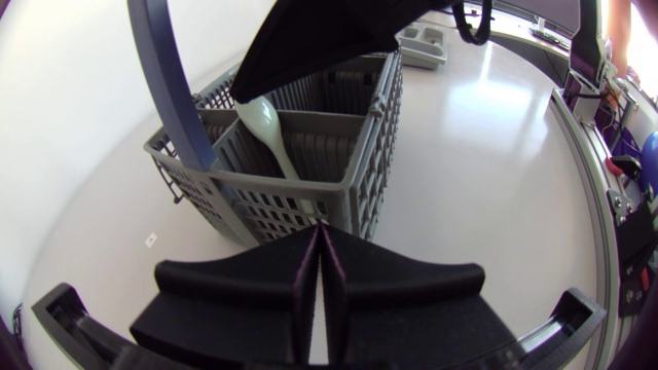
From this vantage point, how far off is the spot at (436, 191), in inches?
The spot at (436, 191) sits about 8.3 inches away.

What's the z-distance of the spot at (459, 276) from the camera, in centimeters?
Maybe 3.6 centimeters.

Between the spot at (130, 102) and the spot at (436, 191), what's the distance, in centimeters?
About 65.7 centimeters, straight-line.

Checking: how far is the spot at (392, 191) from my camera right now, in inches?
The depth is 8.7 inches.

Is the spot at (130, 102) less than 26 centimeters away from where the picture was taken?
Nope

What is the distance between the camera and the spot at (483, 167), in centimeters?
The camera is 22.0 centimeters from the spot at (483, 167).

